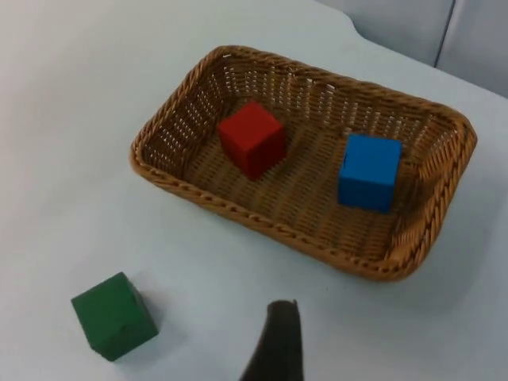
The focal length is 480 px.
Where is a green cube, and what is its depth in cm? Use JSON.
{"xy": [113, 317], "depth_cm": 40.5}
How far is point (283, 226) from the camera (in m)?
0.41
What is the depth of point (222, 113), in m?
0.56
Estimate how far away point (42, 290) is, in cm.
47.8
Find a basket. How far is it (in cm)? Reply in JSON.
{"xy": [262, 218], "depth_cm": 42.2}
